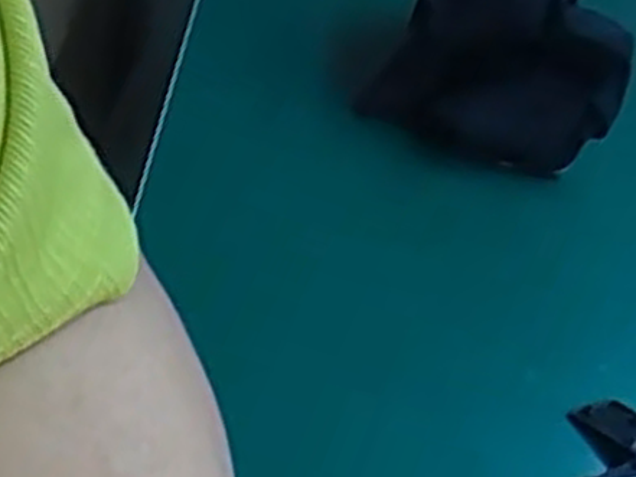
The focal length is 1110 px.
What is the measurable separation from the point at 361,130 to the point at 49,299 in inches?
11.21

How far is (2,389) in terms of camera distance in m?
0.231

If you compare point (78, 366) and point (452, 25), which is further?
point (452, 25)

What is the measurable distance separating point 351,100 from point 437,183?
75 mm

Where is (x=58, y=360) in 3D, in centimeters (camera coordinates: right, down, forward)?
(-5.6, 2.6, 23.6)

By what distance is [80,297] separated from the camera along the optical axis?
24.1 centimetres

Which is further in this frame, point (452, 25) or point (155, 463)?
point (452, 25)

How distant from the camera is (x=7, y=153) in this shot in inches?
8.36

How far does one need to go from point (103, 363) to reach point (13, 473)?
3.3 cm

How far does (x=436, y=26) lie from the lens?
472mm

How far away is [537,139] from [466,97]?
0.113 feet

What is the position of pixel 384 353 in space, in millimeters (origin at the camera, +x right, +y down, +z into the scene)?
(25, 44, 428)

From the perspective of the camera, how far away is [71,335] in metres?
0.241

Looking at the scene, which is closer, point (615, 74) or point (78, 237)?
point (78, 237)

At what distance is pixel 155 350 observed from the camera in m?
0.252

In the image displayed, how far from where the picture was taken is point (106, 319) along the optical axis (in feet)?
0.815

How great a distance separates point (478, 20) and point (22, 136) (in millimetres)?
286

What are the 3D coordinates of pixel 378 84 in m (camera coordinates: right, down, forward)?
(0.026, -0.069, 0.503)

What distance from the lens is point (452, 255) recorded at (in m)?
0.446

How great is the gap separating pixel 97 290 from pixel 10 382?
0.028 metres

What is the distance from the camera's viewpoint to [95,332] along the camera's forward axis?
0.245 m
